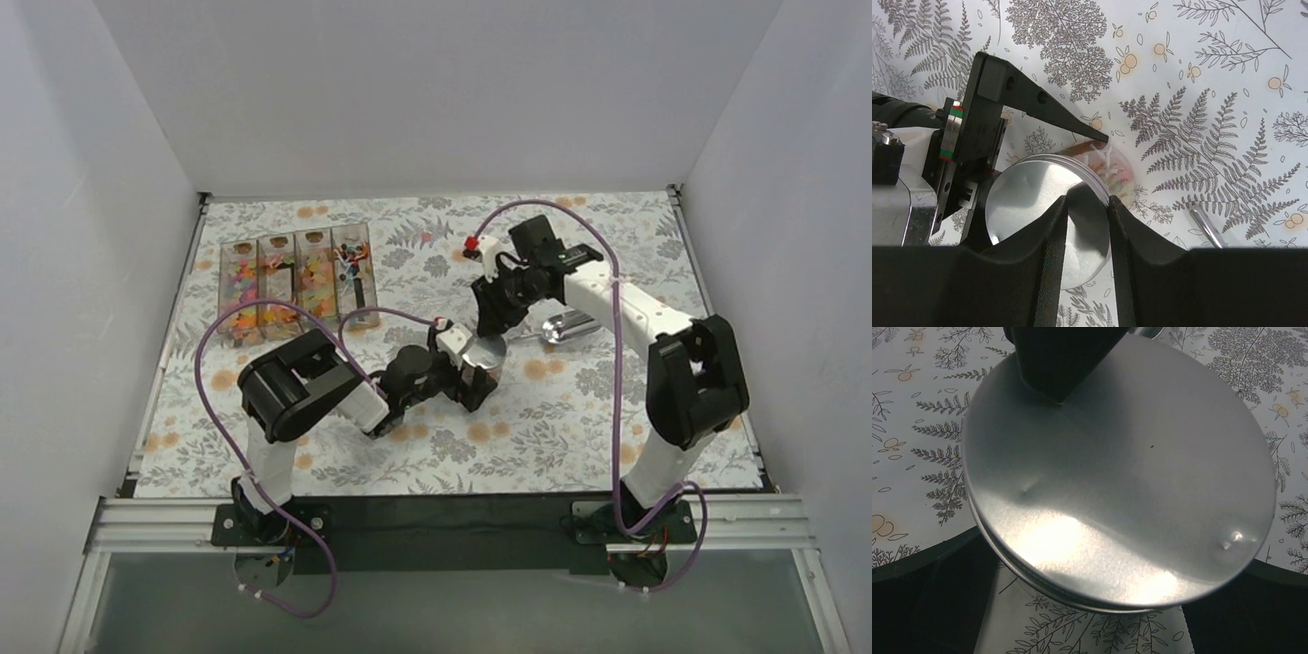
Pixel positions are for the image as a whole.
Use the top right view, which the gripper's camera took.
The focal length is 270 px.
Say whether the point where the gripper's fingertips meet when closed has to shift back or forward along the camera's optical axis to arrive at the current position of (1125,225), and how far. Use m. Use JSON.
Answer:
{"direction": "back", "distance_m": 0.052}

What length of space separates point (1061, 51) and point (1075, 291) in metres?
0.24

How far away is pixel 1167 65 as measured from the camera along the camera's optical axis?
212mm

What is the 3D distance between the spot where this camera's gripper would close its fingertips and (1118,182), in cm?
9.9

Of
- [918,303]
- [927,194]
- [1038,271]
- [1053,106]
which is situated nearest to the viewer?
[918,303]

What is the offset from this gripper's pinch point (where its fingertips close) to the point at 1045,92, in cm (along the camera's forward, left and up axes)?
(2.7, 2.8, 6.8)

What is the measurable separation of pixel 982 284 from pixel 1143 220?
0.22 meters

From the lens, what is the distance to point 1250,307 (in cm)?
3.0

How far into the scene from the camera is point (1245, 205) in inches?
8.52

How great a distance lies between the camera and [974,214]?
0.653 ft

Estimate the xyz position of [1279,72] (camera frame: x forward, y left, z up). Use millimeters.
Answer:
(191, -137, 68)

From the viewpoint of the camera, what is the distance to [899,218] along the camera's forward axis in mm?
94

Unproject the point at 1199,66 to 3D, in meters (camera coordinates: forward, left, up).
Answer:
(0.206, -0.085, 0.078)

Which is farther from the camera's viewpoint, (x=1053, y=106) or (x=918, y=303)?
(x=1053, y=106)

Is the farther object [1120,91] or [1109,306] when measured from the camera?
[1109,306]

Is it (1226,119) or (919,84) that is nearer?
(1226,119)

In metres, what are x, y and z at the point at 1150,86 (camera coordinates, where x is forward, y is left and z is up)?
(0.219, -0.050, 0.066)

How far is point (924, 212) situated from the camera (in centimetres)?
10.1

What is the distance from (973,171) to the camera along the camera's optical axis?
205 millimetres

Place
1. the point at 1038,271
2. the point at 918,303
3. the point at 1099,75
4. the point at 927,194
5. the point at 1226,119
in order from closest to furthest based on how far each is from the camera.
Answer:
1. the point at 918,303
2. the point at 1038,271
3. the point at 927,194
4. the point at 1226,119
5. the point at 1099,75

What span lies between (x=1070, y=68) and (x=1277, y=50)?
158 mm

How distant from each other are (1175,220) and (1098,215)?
0.11m

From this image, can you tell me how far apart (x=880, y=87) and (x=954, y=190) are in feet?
0.73

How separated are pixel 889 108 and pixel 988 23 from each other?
13.2 cm

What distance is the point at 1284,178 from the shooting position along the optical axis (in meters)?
0.20

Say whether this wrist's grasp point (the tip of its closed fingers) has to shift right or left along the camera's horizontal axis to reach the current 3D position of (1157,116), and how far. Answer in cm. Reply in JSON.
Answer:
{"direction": "right", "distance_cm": 5.8}

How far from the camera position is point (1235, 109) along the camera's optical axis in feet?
0.67
